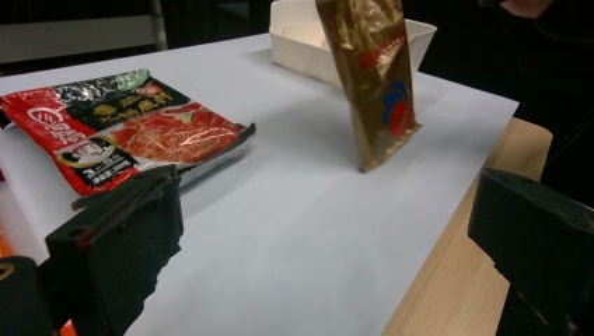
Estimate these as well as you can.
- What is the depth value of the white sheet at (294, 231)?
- 22.7 centimetres
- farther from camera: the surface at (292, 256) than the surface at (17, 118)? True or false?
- false
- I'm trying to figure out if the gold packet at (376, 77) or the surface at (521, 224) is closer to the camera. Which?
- the surface at (521, 224)
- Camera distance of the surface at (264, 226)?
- 22.8 centimetres
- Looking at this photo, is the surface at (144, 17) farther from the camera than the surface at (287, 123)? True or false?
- true
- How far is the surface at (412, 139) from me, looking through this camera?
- 36.0 centimetres
